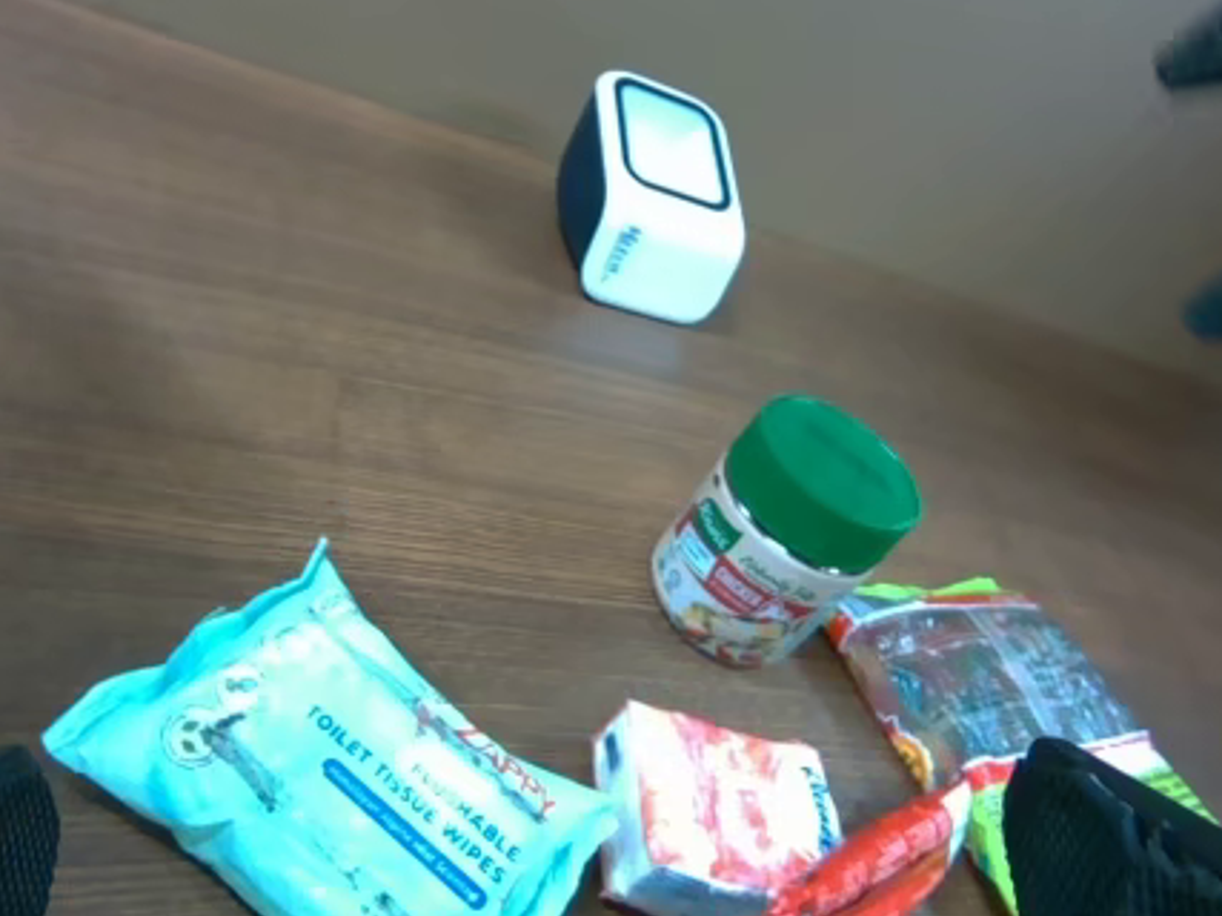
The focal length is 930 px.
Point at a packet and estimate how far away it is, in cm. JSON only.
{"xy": [402, 840], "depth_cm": 21.7}
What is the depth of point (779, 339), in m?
0.58
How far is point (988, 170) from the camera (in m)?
0.70
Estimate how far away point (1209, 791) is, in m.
0.42
